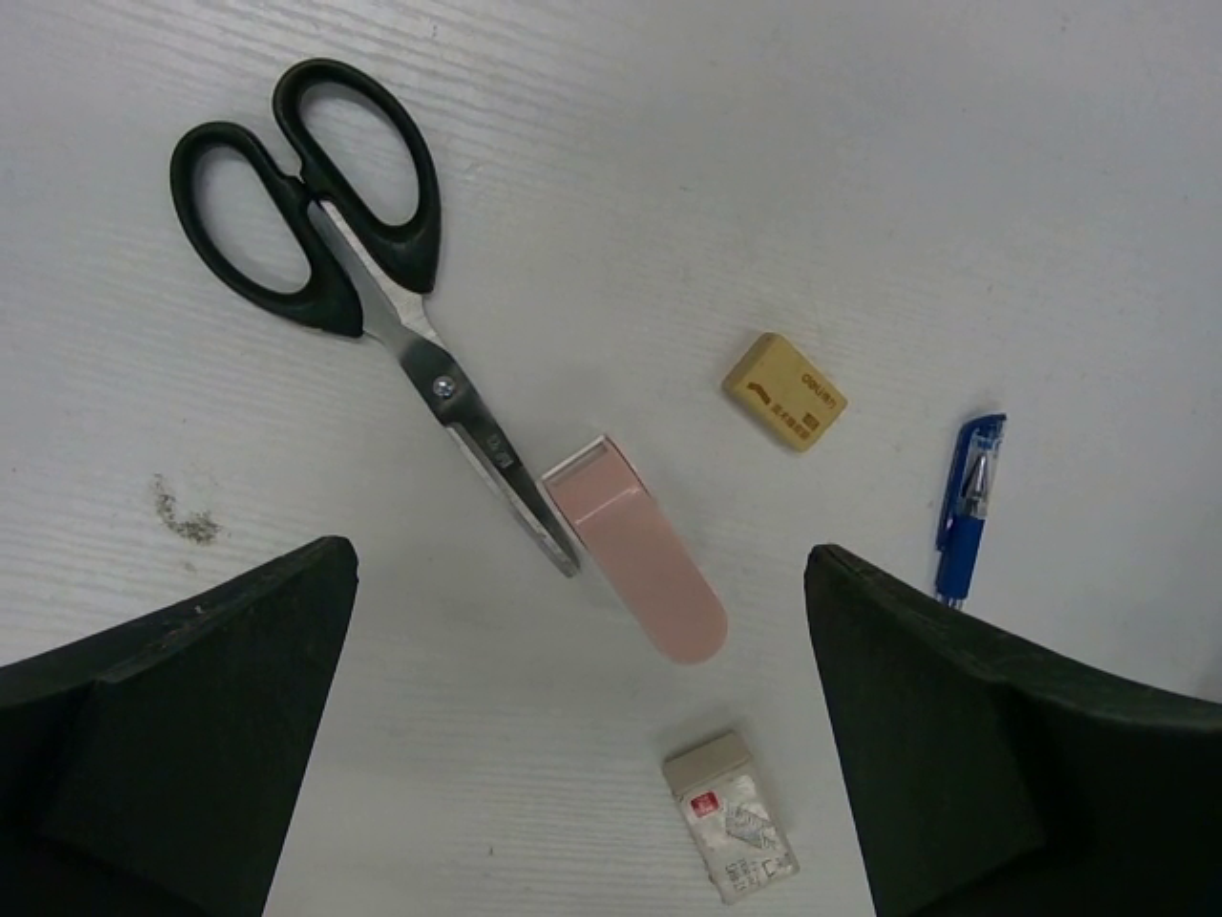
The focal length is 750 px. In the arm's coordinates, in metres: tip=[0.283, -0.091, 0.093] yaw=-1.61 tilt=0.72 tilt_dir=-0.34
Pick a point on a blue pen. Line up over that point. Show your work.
Blue pen: at (965, 507)
Spot straight below the gripper: (521, 475)
Offset right in the image: about 0.150 m
Offset up in the image: about -0.016 m
Image right, in the arm's axes = (cos(yaw), sin(yaw)) = (cos(-1.61), sin(-1.61)) = (-0.039, -0.999)
Image up, in the arm's axes = (-sin(yaw), cos(yaw)) = (0.999, -0.039)
Move = offset right * image right + offset up * image up = 0.150 * (-0.039, -0.999) + (-0.016) * (0.999, -0.039) = (-0.022, -0.149) m
Goal = tip + move = (0.283, -0.091) + (-0.022, -0.149) = (0.261, -0.240) m
Length of the move = sqrt((-0.022)^2 + (-0.149)^2) = 0.151 m
Lined up before moving (within 0.02 m)? 0.151 >= 0.02, so no
